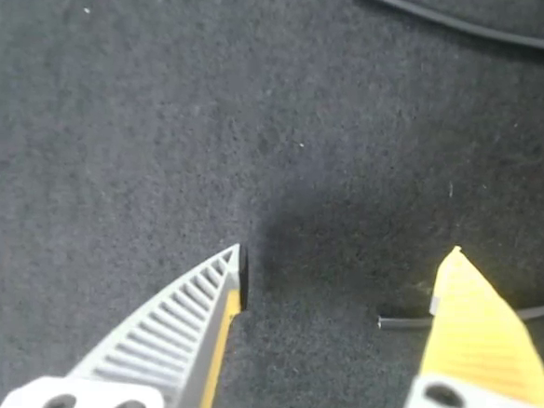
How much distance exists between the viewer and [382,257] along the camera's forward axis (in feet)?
0.435

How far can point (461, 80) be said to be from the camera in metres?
0.123

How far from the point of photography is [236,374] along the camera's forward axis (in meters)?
0.142

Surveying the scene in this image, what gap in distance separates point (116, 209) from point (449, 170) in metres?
0.103

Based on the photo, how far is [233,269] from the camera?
11.0 cm

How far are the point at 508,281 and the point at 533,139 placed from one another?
4.3cm

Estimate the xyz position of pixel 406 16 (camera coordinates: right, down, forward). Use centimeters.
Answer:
(3.8, -5.3, 12.0)

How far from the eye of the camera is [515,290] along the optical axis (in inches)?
5.21

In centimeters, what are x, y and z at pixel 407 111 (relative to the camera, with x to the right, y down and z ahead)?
(4.0, -2.7, 12.5)

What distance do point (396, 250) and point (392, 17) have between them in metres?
0.069

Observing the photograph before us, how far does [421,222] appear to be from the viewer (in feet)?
0.427

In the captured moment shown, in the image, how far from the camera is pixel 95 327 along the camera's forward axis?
14.2cm

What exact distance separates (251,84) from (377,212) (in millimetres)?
55

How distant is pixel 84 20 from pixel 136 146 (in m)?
0.040

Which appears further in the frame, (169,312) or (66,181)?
(66,181)

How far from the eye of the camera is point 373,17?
0.121 m

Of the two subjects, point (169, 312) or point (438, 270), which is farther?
point (438, 270)

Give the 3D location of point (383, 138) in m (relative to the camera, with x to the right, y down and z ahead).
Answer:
(0.033, -0.020, 0.127)

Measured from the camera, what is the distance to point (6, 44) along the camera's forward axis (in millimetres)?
127

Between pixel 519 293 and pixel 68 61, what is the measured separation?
155mm

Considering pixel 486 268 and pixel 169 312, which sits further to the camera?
pixel 486 268
